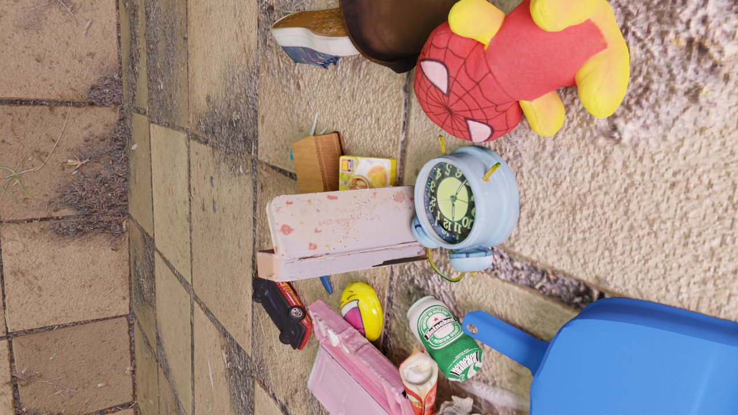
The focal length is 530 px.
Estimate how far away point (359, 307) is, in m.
0.774
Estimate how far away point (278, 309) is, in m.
0.994
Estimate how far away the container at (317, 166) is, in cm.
82.3
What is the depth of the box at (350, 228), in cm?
64.5
